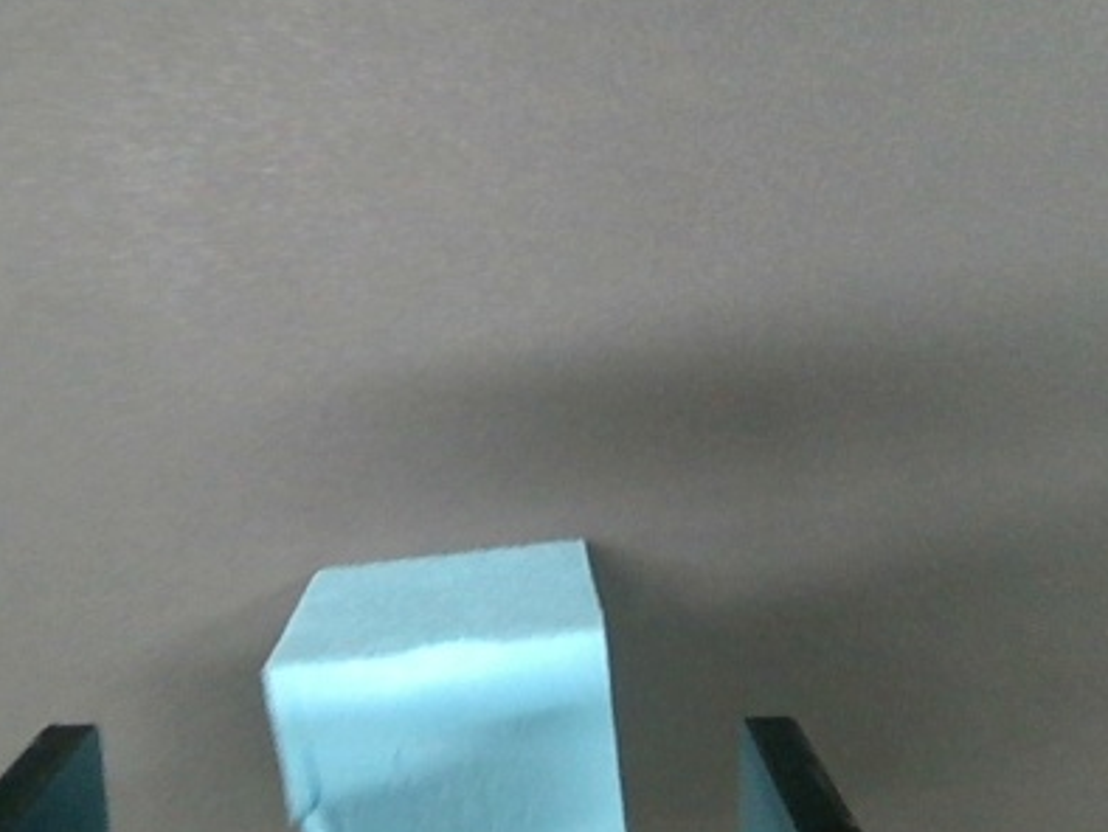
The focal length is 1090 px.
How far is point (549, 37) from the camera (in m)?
0.222
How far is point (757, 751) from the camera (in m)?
0.139
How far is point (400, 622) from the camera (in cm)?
18.8
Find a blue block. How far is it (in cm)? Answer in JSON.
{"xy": [454, 805], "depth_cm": 17.3}
